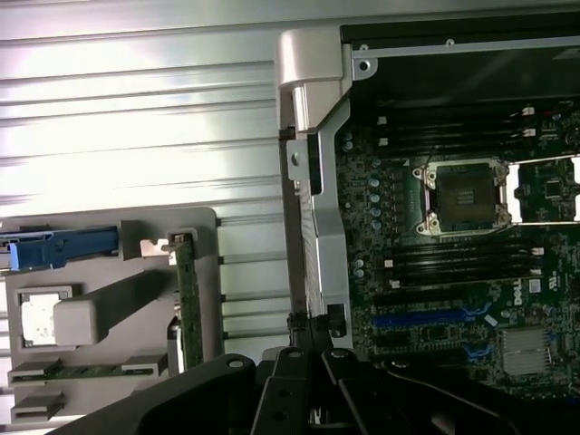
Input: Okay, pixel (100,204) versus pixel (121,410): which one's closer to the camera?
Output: Pixel (121,410).
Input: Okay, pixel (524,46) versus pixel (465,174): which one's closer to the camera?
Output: Pixel (524,46).
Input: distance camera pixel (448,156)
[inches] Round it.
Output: About 14 inches.
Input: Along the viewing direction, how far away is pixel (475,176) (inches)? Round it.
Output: About 14 inches.
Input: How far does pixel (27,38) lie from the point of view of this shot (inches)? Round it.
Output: About 14 inches.
